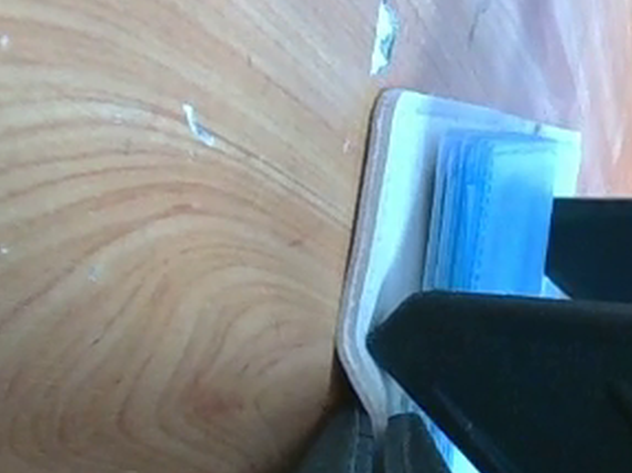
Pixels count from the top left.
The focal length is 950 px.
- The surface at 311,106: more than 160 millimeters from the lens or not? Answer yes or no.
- no
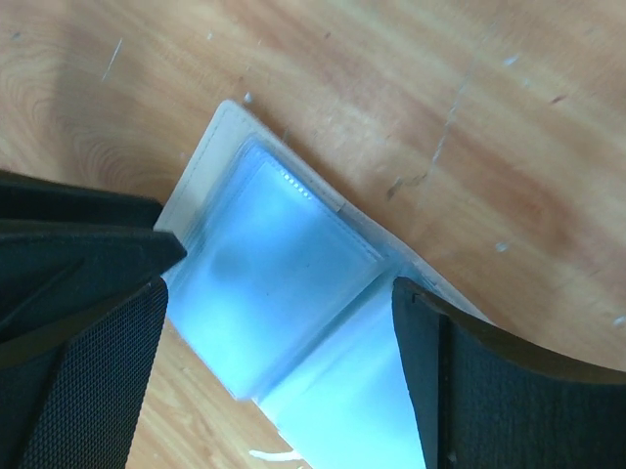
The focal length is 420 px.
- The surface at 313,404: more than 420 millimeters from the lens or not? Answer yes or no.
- no
